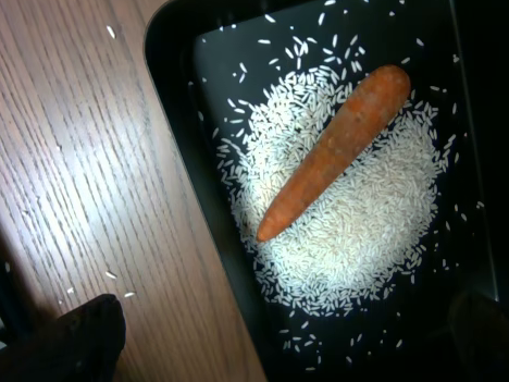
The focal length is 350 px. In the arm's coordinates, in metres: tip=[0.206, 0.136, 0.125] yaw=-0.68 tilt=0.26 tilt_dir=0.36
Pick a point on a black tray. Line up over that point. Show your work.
Black tray: pixel (464, 22)
Going straight down, the gripper lands at: (256, 191)
Gap right in the image ≈ 0.126 m
Gap up in the image ≈ 0.103 m
Image right, in the arm's axes = (cos(yaw), sin(yaw)) = (cos(-0.68), sin(-0.68)) = (0.778, -0.629)
Image up, in the arm's axes = (-sin(yaw), cos(yaw)) = (0.629, 0.778)
Move = gap right × image right + gap up × image up = 0.126 × (0.778, -0.629) + 0.103 × (0.629, 0.778) = (0.163, 0.001) m
New position = tip + move = (0.206, 0.136) + (0.163, 0.001) = (0.369, 0.137) m
Length of the move = √(0.163² + 0.001²) = 0.163 m
Lined up before the move (within 0.02 m)? 0.163 ≥ 0.02, so no
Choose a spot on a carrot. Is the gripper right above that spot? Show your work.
Carrot: pixel (371, 108)
Going straight down, the gripper lands at: (256, 191)
Gap right in the image ≈ 0.062 m
Gap up in the image ≈ 0.052 m
Image right, in the arm's axes = (cos(yaw), sin(yaw)) = (cos(-0.68), sin(-0.68)) = (0.778, -0.629)
Image up, in the arm's axes = (-sin(yaw), cos(yaw)) = (0.629, 0.778)
Move = gap right × image right + gap up × image up = 0.062 × (0.778, -0.629) + 0.052 × (0.629, 0.778) = (0.081, 0.001) m
New position = tip + move = (0.206, 0.136) + (0.081, 0.001) = (0.287, 0.137) m
Length of the move = √(0.081² + 0.001²) = 0.081 m
Lined up (within 0.02 m)? 0.081 ≥ 0.02, so no
